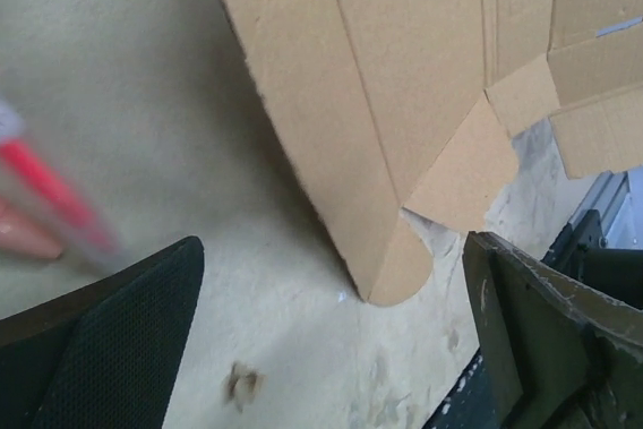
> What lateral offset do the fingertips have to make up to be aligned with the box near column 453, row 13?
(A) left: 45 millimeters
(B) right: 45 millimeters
B
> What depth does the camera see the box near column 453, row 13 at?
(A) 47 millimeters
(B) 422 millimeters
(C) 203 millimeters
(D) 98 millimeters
C
